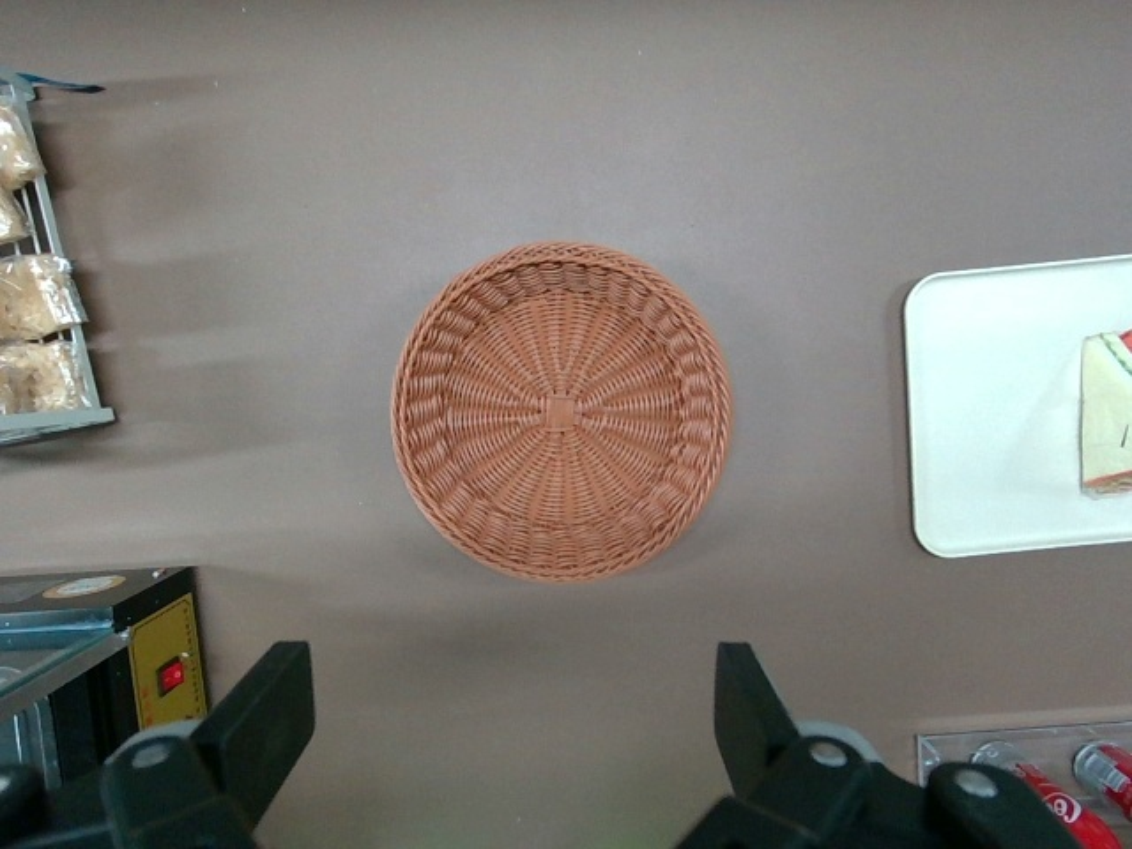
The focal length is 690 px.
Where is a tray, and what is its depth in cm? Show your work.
Position in the image: (993, 335)
Edge pixels: (1016, 267), (1029, 548)
Apparent size = √((1029 - 1016)² + (548 - 267)²) = 281 px
Physical size ≈ 26.4 cm
Depth = focal length × physical size / apparent size = 690 × 26.4 / 281 = 64.8 cm
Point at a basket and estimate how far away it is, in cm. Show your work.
Position in the image: (563, 393)
Edge pixels: (561, 243), (561, 581)
Apparent size = 581 - 243 = 338 px
Physical size ≈ 29.0 cm
Depth = focal length × physical size / apparent size = 690 × 29.0 / 338 = 59.2 cm
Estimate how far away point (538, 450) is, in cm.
63.8
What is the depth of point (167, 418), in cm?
65.4
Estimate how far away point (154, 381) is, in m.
0.650
